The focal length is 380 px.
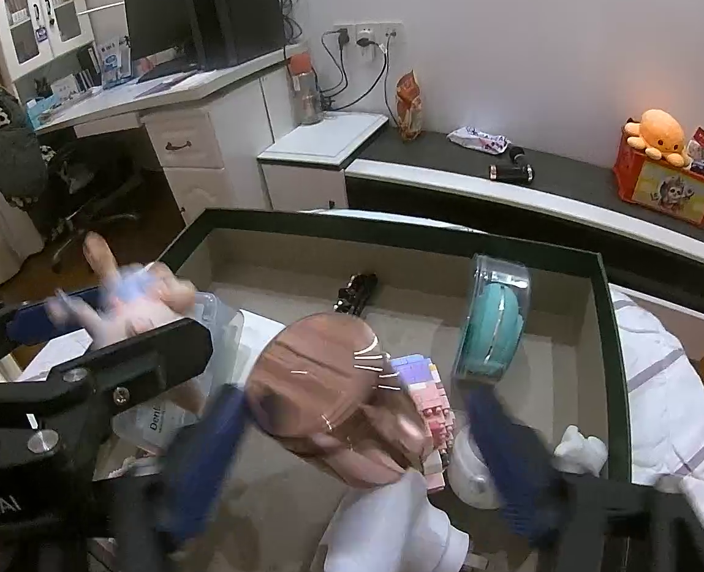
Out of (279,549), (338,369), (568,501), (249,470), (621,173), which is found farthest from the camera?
(621,173)

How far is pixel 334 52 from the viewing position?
1.143m

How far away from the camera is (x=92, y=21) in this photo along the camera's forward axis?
1403mm

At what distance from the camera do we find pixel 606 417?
0.141m

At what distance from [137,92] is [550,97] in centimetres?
138.0

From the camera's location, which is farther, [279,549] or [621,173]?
[621,173]

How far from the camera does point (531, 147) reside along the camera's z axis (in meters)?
1.091

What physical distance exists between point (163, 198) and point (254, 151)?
109.5cm

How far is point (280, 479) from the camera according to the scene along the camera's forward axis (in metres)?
0.175

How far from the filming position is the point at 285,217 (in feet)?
0.831

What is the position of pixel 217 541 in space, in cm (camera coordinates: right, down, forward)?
(-6.8, 12.8, 15.0)

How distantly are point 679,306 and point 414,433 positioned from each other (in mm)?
1072

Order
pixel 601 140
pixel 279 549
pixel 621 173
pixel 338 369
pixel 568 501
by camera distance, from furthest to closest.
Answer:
1. pixel 601 140
2. pixel 621 173
3. pixel 279 549
4. pixel 338 369
5. pixel 568 501

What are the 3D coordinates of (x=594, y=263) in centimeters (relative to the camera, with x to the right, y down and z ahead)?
(14.5, -1.5, 19.3)

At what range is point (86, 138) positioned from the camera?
132.5cm

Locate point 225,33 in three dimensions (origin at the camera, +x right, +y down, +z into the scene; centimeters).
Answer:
(-38.2, -76.3, 90.7)

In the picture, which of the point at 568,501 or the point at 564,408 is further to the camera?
the point at 564,408

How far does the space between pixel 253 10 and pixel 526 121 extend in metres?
0.944

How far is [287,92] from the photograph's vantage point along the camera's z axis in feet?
3.836

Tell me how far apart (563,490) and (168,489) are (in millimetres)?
82

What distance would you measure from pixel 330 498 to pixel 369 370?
0.101 meters

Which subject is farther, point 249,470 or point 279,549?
point 249,470

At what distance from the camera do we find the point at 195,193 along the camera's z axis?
3.736 ft
